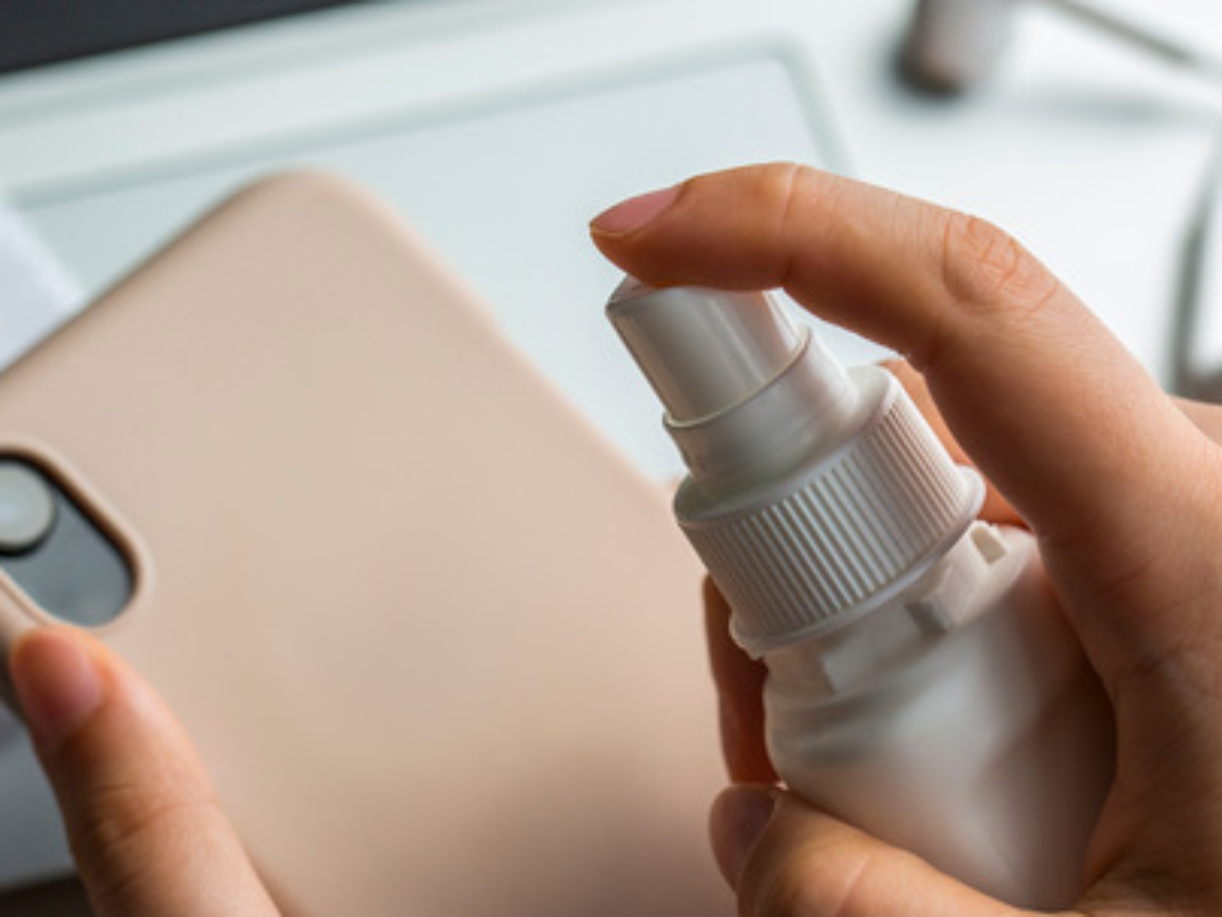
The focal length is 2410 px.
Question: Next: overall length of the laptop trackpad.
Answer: Approximately 105mm.

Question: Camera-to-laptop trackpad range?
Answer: Approximately 313mm.

